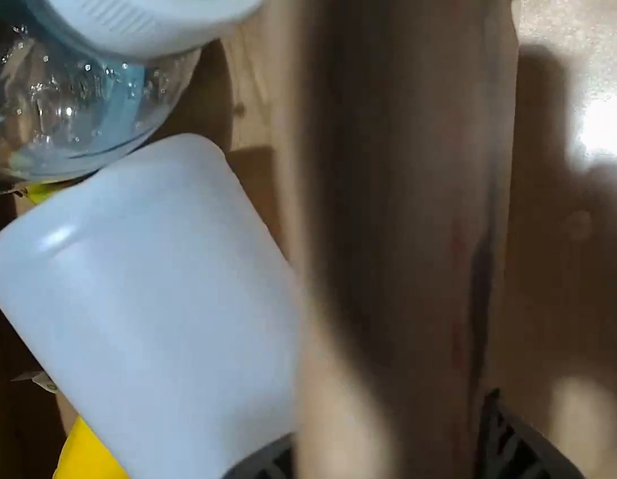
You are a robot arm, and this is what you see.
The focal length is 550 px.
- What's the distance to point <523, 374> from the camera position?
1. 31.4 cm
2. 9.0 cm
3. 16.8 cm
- 1
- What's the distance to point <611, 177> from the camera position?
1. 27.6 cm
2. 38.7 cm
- 1
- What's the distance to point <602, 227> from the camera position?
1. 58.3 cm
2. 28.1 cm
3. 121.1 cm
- 2
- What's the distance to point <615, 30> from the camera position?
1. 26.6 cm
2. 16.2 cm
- 1
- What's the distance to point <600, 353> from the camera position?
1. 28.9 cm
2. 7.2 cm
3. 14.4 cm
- 1
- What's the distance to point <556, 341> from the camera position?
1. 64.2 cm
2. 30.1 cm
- 2
